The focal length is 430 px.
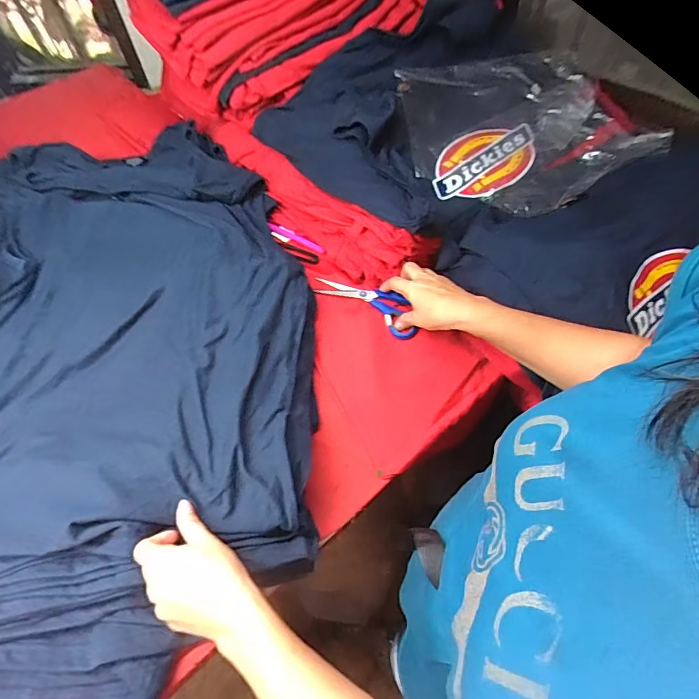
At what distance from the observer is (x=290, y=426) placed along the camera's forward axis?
495mm

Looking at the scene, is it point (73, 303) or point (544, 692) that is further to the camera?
point (73, 303)

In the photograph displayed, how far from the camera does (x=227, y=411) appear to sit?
48.7cm

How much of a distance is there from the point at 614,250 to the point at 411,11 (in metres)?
0.58

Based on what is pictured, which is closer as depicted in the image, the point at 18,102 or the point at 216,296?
the point at 216,296

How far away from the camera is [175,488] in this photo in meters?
0.44

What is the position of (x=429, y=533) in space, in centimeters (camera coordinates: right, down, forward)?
(7.7, 17.6, 41.1)

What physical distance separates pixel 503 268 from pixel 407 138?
30.2cm

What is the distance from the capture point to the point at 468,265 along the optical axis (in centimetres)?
63.0

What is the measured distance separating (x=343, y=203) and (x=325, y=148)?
0.14 metres

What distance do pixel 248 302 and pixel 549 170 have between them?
54.7cm

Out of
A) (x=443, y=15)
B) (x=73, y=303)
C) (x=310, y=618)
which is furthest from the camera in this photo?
(x=310, y=618)

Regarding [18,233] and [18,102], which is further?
[18,102]

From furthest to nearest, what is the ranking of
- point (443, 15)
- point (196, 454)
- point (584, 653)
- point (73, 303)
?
point (443, 15)
point (73, 303)
point (196, 454)
point (584, 653)

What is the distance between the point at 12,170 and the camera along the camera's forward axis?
691 millimetres

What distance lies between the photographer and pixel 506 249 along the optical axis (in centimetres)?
63.0

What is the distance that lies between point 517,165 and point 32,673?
2.988 feet

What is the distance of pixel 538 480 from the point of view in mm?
274

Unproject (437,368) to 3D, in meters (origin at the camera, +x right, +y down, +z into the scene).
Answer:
(0.120, 0.026, 0.587)

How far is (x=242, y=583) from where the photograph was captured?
0.36 meters

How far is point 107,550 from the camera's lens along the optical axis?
422mm

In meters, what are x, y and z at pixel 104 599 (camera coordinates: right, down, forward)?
(-0.239, 0.244, 0.420)

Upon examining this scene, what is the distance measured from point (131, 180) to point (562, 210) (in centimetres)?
68.1
